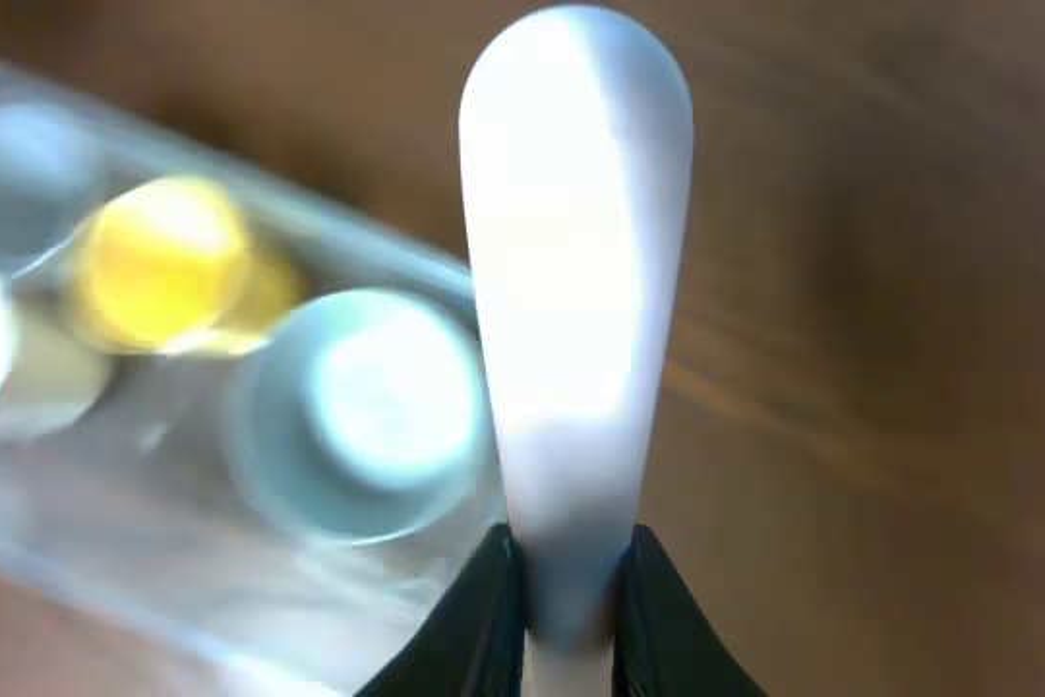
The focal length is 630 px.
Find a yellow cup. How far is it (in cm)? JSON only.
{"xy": [184, 289], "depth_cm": 29.1}
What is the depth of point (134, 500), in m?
0.36
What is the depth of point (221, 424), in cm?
36.3
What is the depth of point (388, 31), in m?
0.40
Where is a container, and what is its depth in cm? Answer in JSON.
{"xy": [101, 514], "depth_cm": 35.5}
